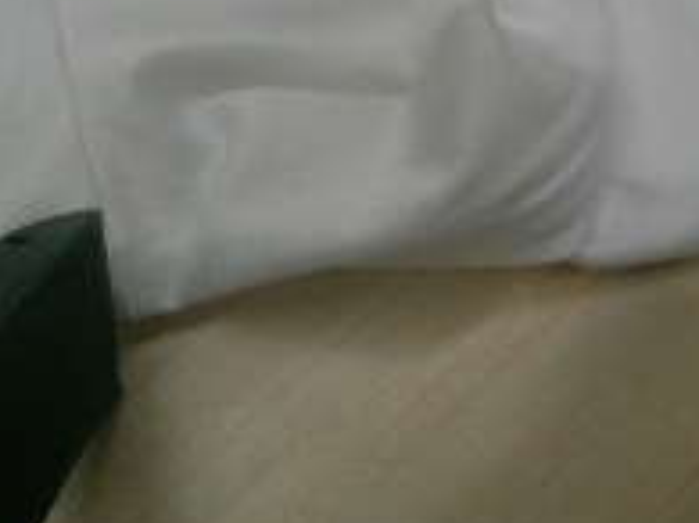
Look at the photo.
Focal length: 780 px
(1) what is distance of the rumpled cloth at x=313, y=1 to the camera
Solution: roughly 13 centimeters
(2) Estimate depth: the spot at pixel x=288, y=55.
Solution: roughly 12 centimeters
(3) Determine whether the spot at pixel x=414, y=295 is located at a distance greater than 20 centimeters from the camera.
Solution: no
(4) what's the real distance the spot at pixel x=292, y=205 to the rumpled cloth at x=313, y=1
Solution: roughly 5 centimeters
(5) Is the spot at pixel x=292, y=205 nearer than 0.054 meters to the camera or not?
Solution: no
